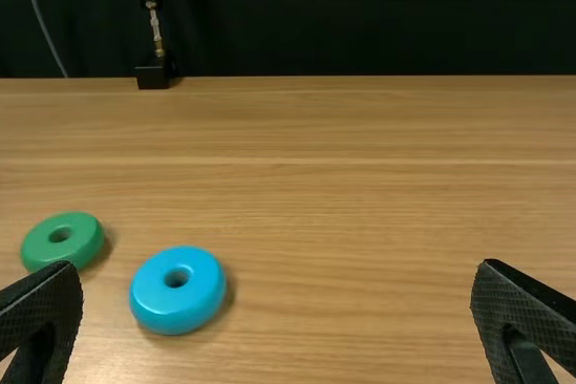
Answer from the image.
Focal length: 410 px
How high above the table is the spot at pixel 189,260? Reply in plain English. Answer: Its height is 2.1 centimetres.
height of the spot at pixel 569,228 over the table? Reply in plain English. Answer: Its height is 0.0 centimetres.
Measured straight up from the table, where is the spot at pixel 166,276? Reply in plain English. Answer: It's 2.0 centimetres up.
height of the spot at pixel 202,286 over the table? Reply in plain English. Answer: It's 2.1 centimetres up.
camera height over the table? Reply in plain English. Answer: The camera is at 23.6 centimetres.
